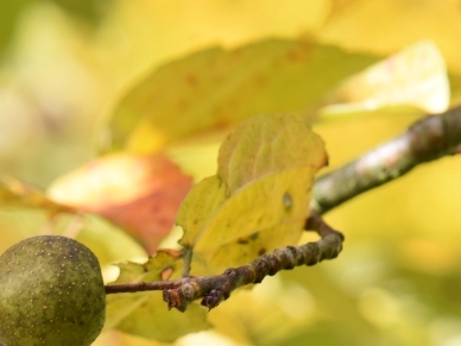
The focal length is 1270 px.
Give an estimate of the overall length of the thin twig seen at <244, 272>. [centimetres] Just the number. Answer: 4
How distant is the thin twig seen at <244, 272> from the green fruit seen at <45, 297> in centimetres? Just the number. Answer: 4
